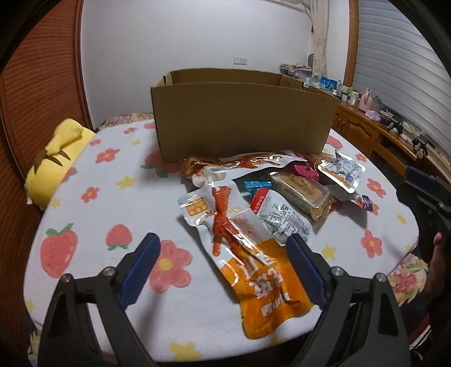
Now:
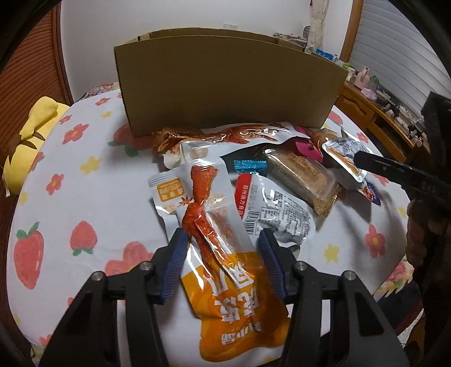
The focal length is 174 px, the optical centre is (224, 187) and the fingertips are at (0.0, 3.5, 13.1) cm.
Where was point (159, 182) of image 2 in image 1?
[186, 201]
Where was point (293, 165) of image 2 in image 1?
[293, 183]
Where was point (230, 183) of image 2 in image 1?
[243, 198]
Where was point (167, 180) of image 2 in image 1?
[193, 199]
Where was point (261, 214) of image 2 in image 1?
[268, 217]
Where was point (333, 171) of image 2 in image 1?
[328, 187]
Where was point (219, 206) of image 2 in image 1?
[238, 213]
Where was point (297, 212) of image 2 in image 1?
[297, 220]
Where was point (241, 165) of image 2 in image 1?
[250, 184]
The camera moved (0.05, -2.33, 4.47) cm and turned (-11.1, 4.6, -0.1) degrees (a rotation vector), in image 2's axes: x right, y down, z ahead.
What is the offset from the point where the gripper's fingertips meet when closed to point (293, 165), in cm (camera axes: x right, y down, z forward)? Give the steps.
Same point in image 1: (293, 183)
Lens distortion: too large to triangulate
Depth by eye ≈ 16.7 cm
Right of the camera ≈ 7.1 cm
Down from the camera ≈ -2.3 cm
Offset = (right, down, depth) - fingertips = (7.1, -2.3, 16.7) - (0.0, 3.5, 13.1) = (7.1, -5.8, 3.6) cm
Between the fingers? no
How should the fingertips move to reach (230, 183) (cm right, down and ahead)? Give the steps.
Same point in image 1: (243, 198)
Lens distortion: small
Corrected for the turn = (243, 198) rotated by (11.1, -4.6, 0.1) degrees = (229, 164)
Shift in y = 164 - 183 = -19 px
Pixels from centre = 164 - 187 = -23 px
Depth = (focal length × move down - pixels from centre × move ahead) / shift = (174 × (-2.33) - (-23) × 4.47) / (-19) = (-405.42 - (-102.81)) / (-19) = -302.61 / (-19) = 15.9 cm
Right of the camera = (x - centre x) × depth / focal length = (230 - 224) × 15.9 / 174 = 0.5 cm
Down from the camera = (y - centre y) × depth / focal length = (183 - 187) × 15.9 / 174 = -0.4 cm
Offset = (right, down, depth) - fingertips = (0.5, -0.4, 15.9) - (0.0, 3.5, 13.1) = (0.5, -3.9, 2.8) cm
Between the fingers? no
